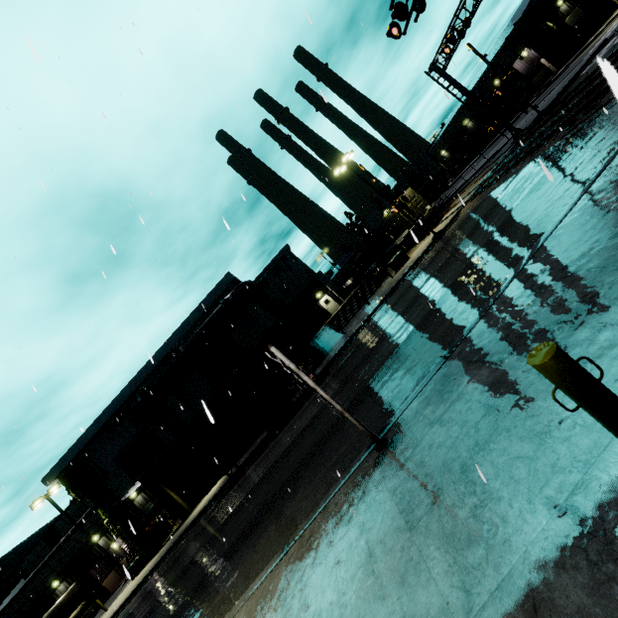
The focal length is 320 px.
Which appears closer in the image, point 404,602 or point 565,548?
point 565,548

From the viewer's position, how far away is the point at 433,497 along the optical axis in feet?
12.8

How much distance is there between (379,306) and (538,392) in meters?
18.7

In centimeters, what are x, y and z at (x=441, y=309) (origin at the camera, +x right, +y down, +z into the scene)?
(423, 3, 1009)

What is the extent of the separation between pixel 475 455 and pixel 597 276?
301cm

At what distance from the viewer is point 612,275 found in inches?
162

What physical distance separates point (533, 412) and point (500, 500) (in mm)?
1070

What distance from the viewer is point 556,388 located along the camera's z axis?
217 centimetres

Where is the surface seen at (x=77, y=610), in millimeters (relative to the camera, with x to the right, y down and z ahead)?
(-23665, 30910, 32457)

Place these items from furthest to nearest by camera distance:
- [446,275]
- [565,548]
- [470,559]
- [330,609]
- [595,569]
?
[446,275] → [330,609] → [470,559] → [565,548] → [595,569]

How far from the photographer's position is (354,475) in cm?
613

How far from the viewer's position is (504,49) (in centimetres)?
4268

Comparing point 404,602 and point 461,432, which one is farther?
point 461,432

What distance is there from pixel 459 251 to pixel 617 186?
27.8ft

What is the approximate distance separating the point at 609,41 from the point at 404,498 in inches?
1407

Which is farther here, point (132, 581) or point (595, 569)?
point (132, 581)

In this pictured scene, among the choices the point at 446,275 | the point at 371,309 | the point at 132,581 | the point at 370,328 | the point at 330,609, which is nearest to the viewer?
the point at 330,609

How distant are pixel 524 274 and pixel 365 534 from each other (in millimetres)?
5531

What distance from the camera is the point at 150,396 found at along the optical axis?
24.8 metres

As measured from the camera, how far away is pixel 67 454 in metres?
25.0

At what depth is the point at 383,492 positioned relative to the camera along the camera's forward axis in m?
4.89

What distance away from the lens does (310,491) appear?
8203 mm

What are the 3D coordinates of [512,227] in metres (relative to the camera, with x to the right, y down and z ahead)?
(6.52, -2.60, 10.18)
